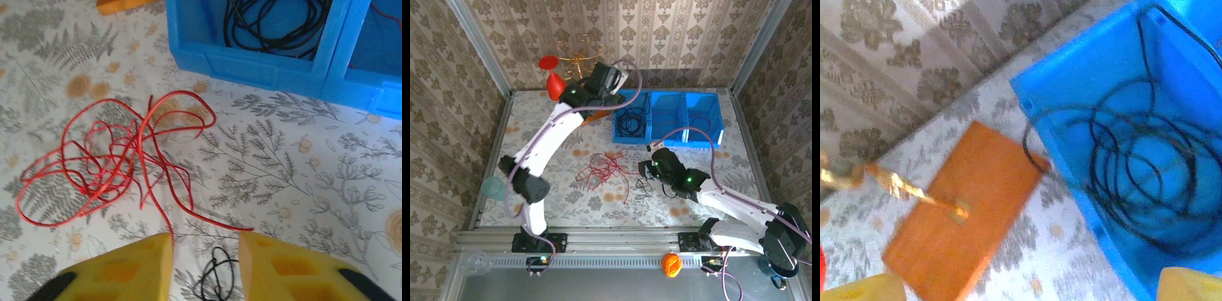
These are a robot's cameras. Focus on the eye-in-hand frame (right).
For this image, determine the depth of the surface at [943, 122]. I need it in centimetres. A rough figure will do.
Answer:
53 cm
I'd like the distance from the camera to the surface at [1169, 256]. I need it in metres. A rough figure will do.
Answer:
0.37 m
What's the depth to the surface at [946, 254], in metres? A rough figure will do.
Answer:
0.44 m
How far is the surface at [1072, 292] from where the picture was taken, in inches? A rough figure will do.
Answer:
15 in
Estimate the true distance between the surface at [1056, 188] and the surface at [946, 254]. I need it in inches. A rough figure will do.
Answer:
6 in
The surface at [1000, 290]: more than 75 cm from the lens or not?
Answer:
No
